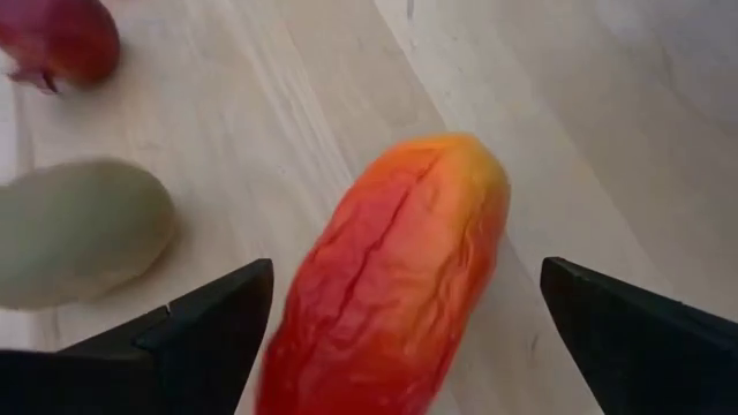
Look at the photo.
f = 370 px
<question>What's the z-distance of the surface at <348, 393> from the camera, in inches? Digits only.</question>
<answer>3.5</answer>
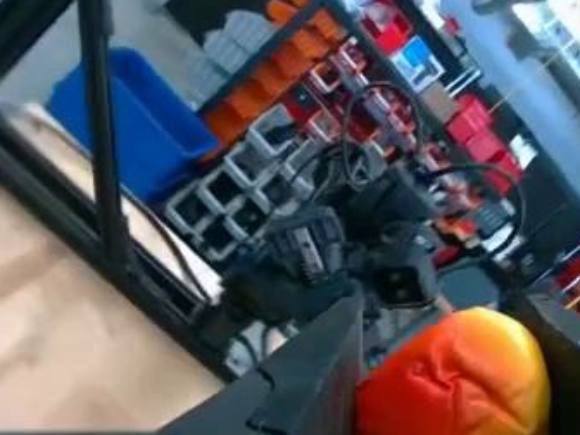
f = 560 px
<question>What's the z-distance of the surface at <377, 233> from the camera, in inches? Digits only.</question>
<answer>19.9</answer>
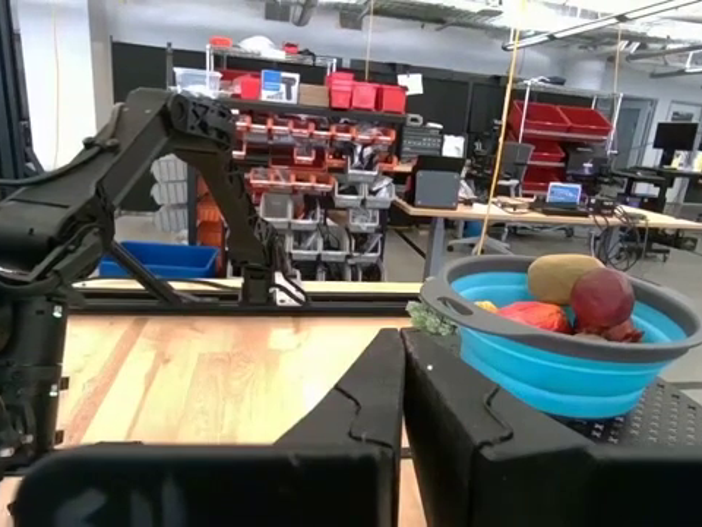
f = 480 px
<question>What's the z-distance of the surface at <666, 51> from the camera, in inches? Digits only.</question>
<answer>201.6</answer>
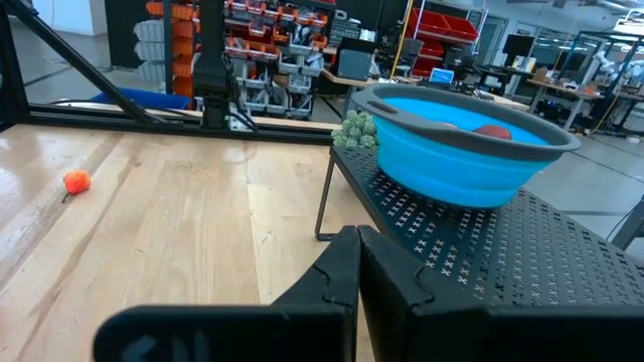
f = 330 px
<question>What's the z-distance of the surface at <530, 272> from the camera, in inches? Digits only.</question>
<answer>9.3</answer>
